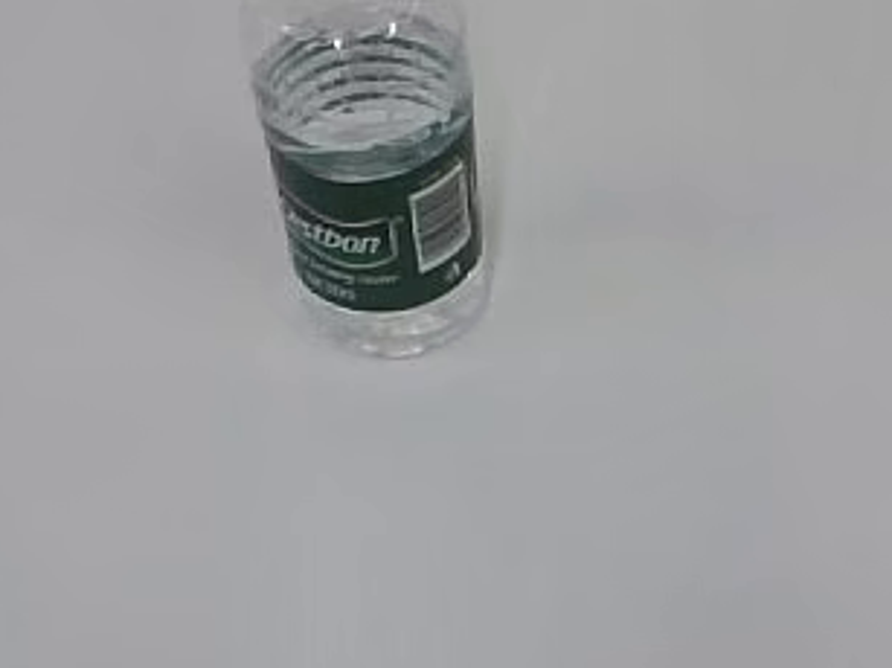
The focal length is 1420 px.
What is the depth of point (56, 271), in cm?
46.5
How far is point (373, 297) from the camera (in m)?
0.416
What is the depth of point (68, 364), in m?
0.441
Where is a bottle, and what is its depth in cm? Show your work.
Location: (367, 79)
Endpoints: (249, 82), (466, 60)
Span in pixels = sqrt((466 - 249)^2 + (82 - 60)^2) = 218 px
Real span: about 5.7 cm
Depth = focal length * real span / span in pixels = 1420 * 5.7 / 218 = 37.1 cm
